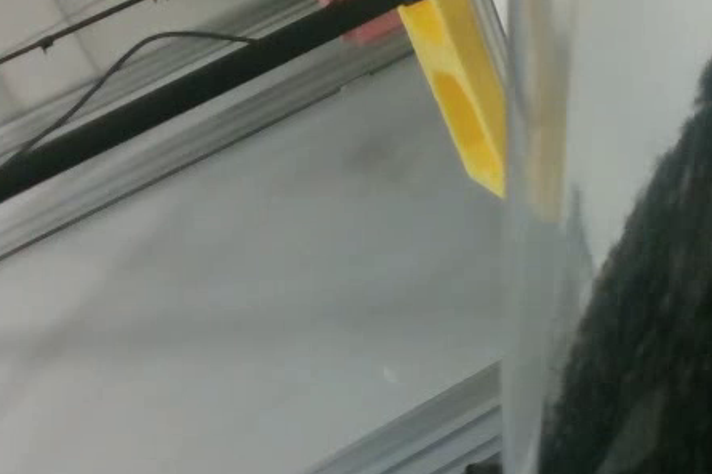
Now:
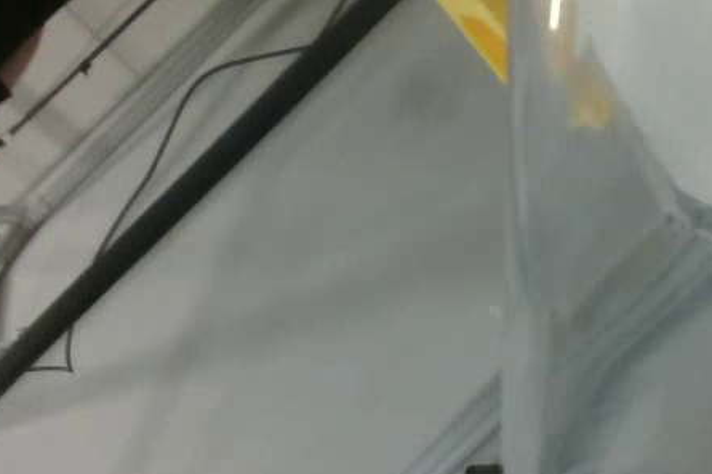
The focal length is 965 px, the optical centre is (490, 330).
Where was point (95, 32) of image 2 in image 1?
[66, 14]
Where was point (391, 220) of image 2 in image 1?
[310, 262]
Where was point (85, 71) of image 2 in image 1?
[45, 48]
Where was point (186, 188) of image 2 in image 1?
[100, 136]
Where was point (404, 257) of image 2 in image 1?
[313, 300]
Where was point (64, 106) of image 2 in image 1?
[13, 76]
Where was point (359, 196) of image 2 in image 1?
[285, 232]
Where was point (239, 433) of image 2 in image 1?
[85, 435]
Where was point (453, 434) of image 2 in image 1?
out of view
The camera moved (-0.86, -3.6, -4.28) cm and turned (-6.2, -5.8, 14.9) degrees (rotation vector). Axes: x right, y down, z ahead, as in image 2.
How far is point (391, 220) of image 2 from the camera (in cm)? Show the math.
Same point in image 1: (310, 262)
Lens distortion: small
Without the rotation = (310, 262) rotated by (6.2, 5.8, -14.9) degrees = (382, 195)
Parallax in y = 195 − 220 = -25 px
Pixels from centre = 195 − 330 = -135 px
Depth = (focal length × move down − pixels from centre × move ahead) / parallax = (965 × (-3.6) − (-135) × (-4.28)) / (-25) = (-3474 − 577.8) / (-25) = -4051.8 / (-25) = 162.1 cm
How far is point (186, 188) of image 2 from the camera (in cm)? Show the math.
Same point in image 1: (100, 136)
Lens distortion: small
Without the rotation = (100, 136) rotated by (6.2, 5.8, -14.9) degrees = (153, 129)
Parallax in y = 129 − 188 = -59 px
Pixels from centre = 129 − 330 = -201 px
Depth = (focal length × move down − pixels from centre × move ahead) / parallax = (965 × (-3.6) − (-201) × (-4.28)) / (-59) = (-3474 − 860.28) / (-59) = -4334.28 / (-59) = 73.5 cm
